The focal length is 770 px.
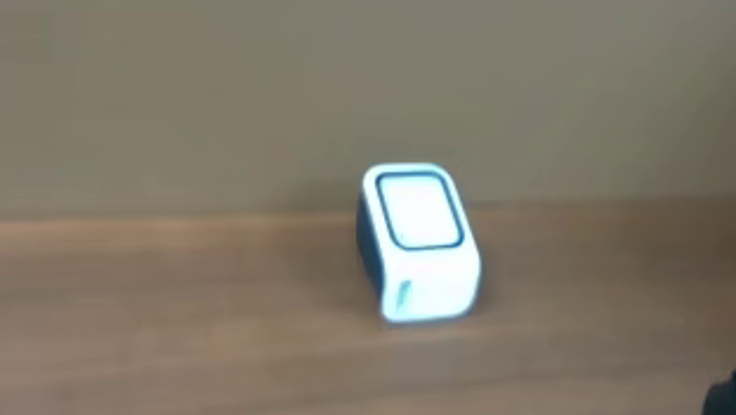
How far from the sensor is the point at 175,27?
1.983 ft

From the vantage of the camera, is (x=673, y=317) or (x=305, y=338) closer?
(x=305, y=338)

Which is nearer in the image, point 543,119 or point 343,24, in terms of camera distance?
point 343,24

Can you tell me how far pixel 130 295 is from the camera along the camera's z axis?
0.64m

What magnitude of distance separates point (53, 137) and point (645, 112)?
0.59 meters

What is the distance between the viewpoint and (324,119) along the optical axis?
706mm

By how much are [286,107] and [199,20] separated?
118 millimetres

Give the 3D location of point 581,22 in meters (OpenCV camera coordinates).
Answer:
(0.201, -0.175, 0.711)

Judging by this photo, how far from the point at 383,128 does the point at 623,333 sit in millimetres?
289

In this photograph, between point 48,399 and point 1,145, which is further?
point 1,145

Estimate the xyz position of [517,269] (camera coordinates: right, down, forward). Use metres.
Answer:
(0.144, 0.059, 0.750)

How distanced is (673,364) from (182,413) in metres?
0.42

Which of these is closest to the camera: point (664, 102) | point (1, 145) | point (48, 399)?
point (48, 399)

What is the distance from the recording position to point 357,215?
711mm

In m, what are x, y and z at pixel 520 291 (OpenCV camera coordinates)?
(0.142, 0.077, 0.729)

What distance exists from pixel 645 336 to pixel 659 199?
240 mm

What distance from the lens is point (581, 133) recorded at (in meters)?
0.81

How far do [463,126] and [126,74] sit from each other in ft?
1.06

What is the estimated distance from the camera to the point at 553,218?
2.716 ft

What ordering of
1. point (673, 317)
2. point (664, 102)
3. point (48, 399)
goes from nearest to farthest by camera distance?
point (48, 399) < point (673, 317) < point (664, 102)

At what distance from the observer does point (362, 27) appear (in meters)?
0.65

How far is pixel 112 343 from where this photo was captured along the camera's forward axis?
1.955ft

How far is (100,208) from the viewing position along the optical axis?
70.1 centimetres
